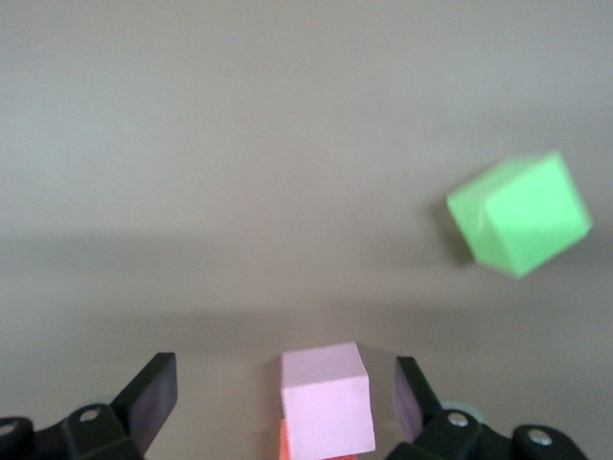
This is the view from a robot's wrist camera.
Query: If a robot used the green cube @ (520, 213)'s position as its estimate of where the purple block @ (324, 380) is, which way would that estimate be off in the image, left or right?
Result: right
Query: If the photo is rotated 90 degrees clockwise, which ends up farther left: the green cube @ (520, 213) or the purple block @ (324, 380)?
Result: the purple block
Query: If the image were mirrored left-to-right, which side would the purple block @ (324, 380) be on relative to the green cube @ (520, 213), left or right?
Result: right
